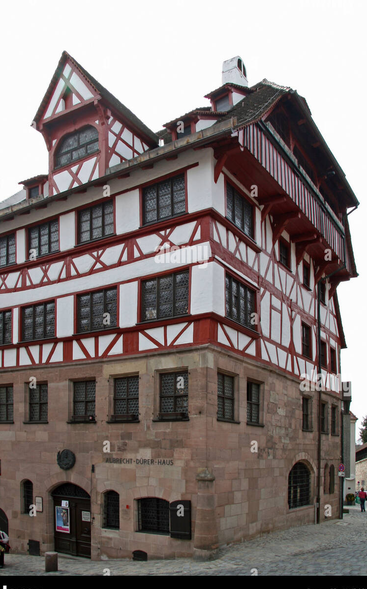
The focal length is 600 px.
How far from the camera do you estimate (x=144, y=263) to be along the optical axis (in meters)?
17.8

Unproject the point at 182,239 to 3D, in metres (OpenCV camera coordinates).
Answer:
(-0.02, -1.54, 16.90)

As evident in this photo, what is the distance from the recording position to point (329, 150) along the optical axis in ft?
79.9

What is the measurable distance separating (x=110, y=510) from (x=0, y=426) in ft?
21.0

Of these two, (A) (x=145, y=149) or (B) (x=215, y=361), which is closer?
(B) (x=215, y=361)

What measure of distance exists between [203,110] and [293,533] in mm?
14053

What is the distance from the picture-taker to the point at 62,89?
2115 centimetres

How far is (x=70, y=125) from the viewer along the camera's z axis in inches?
829

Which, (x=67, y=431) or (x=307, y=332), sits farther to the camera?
(x=307, y=332)

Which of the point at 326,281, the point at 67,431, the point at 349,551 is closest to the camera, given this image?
the point at 349,551

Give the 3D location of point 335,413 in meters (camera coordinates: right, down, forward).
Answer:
(7.04, 5.53, 28.17)

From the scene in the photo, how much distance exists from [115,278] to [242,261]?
12.9 feet

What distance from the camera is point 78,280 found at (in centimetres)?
1976

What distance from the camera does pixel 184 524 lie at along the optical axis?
15.1 metres

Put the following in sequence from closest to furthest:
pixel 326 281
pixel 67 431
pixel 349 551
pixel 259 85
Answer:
pixel 349 551 < pixel 67 431 < pixel 259 85 < pixel 326 281

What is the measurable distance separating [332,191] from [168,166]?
1267 cm

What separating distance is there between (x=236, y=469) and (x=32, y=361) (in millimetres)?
8359

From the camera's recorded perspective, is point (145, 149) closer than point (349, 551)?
No

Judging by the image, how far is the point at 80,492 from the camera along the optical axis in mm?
18611

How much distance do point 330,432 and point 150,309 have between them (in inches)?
510

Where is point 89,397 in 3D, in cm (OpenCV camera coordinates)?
(-296, 325, 1900)

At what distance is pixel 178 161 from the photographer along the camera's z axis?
56.7 ft

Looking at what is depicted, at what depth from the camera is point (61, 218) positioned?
68.1ft
